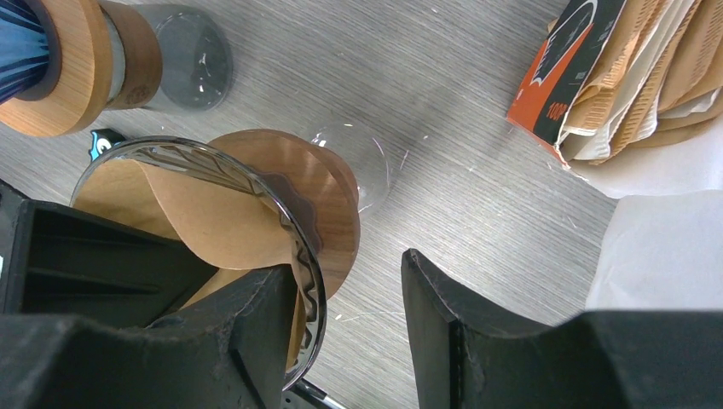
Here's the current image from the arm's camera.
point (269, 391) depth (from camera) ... 9.6 cm.
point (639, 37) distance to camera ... 13.4 cm.
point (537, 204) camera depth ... 28.8 cm.
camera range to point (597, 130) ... 14.4 cm.
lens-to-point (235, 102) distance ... 32.8 cm.
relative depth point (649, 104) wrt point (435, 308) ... 5.0 cm.
